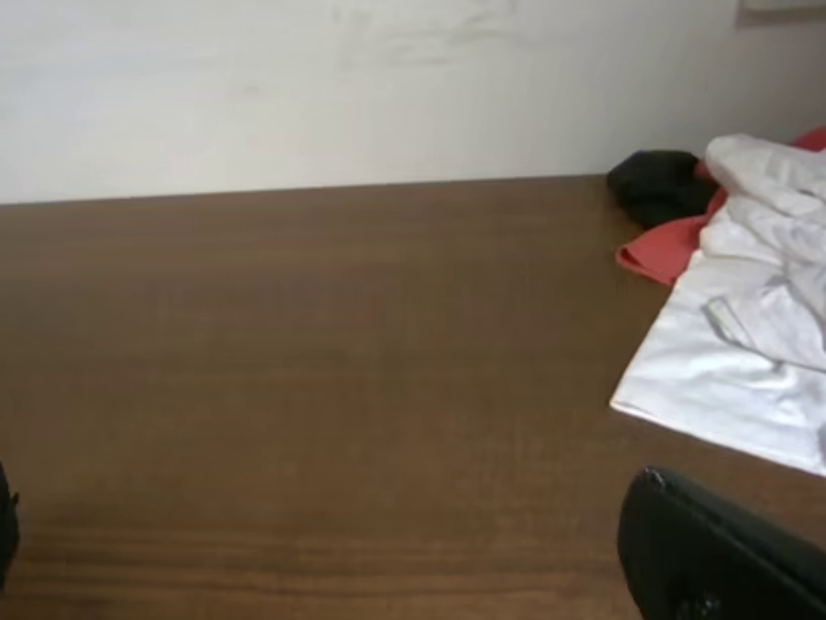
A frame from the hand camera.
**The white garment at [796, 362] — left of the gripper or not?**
no

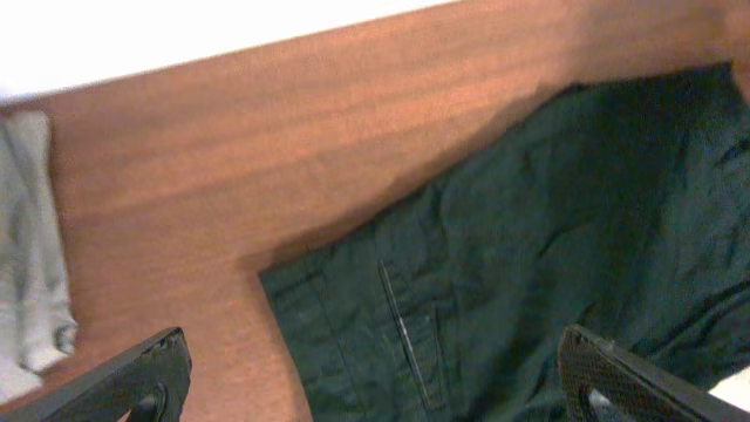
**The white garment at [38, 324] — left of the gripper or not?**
yes

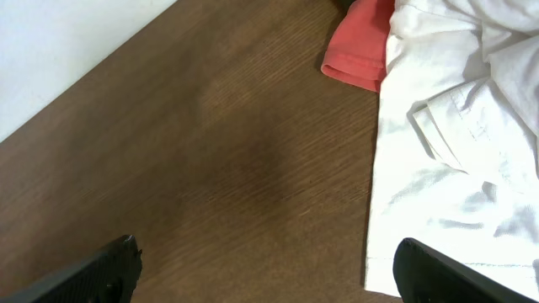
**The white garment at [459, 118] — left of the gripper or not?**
no

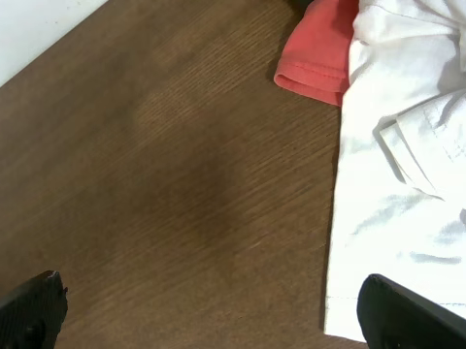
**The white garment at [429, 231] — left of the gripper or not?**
no

